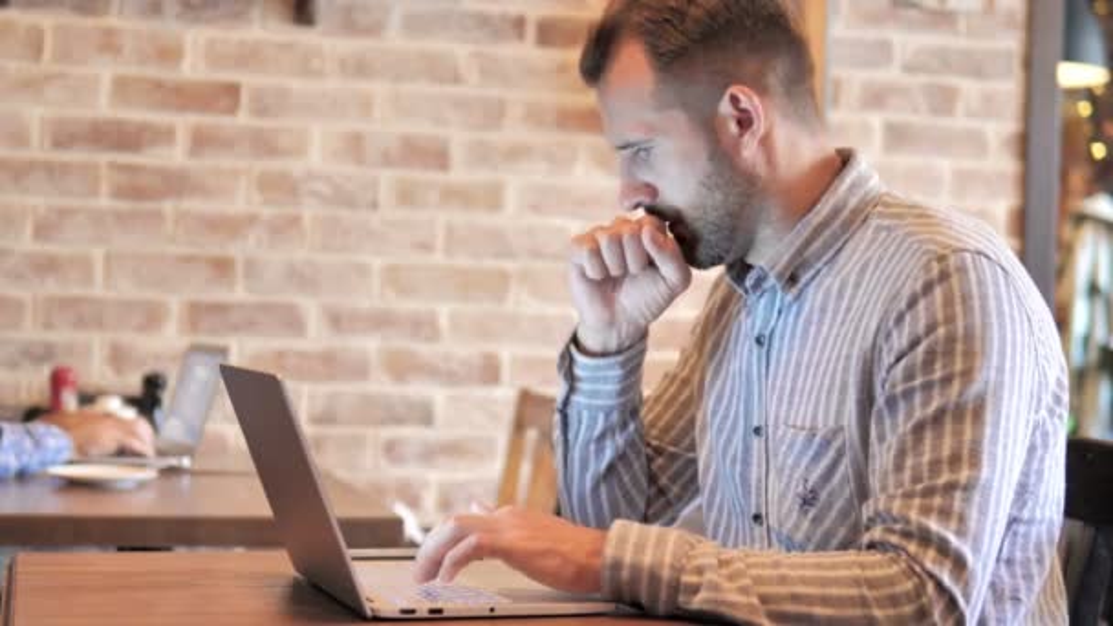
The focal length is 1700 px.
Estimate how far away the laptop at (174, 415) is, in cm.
303.9
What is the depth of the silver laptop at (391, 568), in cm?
148.5
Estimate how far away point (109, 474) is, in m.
2.578
